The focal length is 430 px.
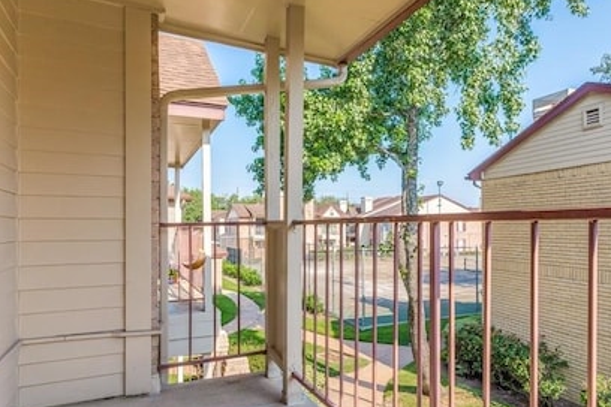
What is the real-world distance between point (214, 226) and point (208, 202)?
2.27 meters

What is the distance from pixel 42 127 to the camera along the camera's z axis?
93.5 inches

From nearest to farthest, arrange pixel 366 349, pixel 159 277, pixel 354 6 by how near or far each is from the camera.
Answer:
pixel 354 6
pixel 159 277
pixel 366 349

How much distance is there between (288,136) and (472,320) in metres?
8.29

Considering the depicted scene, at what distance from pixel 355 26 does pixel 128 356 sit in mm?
2323

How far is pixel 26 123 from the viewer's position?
2.34 meters

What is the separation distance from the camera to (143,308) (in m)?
2.51

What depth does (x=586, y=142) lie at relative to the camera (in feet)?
22.4

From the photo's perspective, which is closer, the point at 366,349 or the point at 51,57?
the point at 51,57

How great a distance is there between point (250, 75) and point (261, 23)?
19.1 ft

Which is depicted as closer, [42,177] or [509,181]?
[42,177]

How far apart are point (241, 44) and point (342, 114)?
3299 millimetres

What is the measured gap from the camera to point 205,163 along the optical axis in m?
5.42

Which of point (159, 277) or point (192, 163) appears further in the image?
point (192, 163)

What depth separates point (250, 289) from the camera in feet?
52.6

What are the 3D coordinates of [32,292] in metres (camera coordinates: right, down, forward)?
(-1.40, 0.47, 2.33)

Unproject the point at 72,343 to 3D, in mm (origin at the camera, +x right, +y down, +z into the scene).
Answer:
(-1239, 756, 2389)

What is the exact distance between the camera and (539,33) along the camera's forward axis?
6.40 meters

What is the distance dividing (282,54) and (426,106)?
3953 millimetres

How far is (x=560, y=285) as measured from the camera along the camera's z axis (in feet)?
21.3

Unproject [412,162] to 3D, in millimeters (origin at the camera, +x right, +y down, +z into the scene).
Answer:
(1715, -647, 6677)

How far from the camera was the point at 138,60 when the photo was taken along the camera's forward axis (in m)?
2.56

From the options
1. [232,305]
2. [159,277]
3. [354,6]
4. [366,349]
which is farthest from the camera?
[232,305]
